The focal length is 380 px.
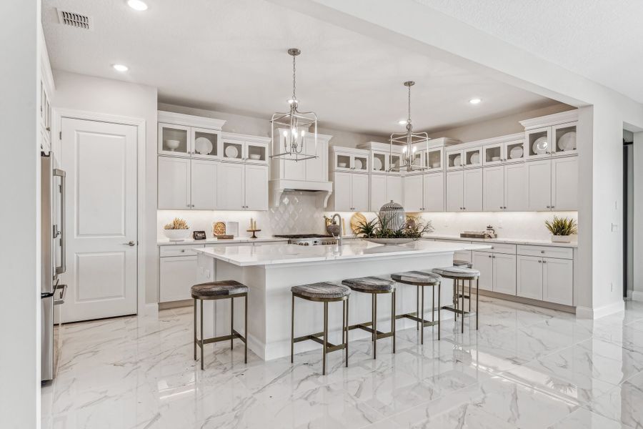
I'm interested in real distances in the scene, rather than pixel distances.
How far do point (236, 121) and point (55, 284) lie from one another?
12.5 ft

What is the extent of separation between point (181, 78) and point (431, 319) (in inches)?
157

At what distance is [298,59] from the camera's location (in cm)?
392

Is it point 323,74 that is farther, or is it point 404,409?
point 323,74

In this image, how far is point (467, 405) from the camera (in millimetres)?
2432

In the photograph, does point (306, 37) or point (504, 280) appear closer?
point (306, 37)

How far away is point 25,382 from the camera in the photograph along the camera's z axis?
147cm

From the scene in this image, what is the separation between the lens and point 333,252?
352cm

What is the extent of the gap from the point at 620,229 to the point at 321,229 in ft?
14.5

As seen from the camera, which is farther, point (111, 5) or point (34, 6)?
point (111, 5)

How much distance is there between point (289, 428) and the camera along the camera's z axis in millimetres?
2182

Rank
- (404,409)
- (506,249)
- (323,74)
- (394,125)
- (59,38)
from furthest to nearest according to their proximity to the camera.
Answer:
1. (394,125)
2. (506,249)
3. (323,74)
4. (59,38)
5. (404,409)

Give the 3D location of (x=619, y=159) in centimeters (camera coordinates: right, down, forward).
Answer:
(386, -72, 496)

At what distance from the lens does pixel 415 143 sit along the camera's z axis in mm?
7168

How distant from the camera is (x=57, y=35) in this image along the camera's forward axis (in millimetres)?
3414

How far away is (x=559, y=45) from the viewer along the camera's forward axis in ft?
11.8

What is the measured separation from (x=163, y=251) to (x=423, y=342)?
3.29 meters

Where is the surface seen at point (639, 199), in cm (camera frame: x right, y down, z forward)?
(460, -21, 553)

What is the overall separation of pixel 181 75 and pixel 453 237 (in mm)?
4765

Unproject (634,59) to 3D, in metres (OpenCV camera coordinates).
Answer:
(3.19, -1.58, 3.90)

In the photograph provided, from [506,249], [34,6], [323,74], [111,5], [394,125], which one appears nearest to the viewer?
[34,6]

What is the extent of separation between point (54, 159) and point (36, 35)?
172cm

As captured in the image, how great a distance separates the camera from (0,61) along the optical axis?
55.9 inches
